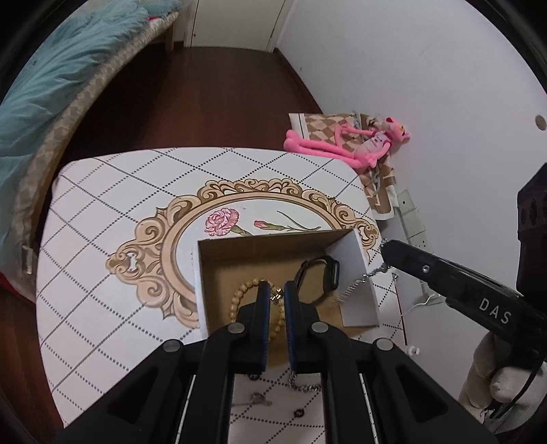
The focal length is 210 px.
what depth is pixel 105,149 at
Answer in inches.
27.5
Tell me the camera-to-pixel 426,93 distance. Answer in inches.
19.0
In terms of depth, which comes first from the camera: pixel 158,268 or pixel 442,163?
pixel 158,268
